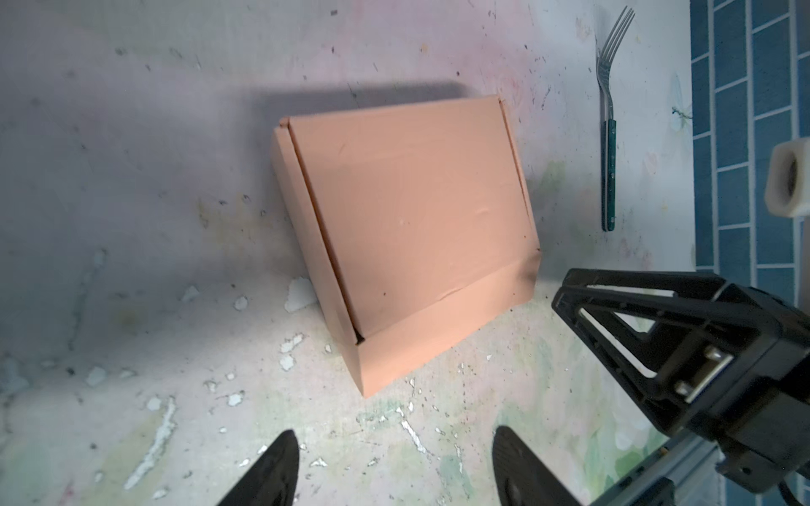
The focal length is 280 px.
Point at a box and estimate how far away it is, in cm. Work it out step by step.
Position in the image: (403, 183)
Endpoints: (379, 108), (454, 344)
Size in pixels = √((454 - 379)² + (344 - 108)²) = 248 px
Real size ≈ 13.9 cm
Distance = focal length · real size / size in pixels = 280 · 13.9 / 248 = 15.7 cm
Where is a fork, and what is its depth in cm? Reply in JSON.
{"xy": [622, 23], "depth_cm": 31.4}
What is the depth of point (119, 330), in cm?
13.3
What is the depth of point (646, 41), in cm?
38.5
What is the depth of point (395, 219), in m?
0.148
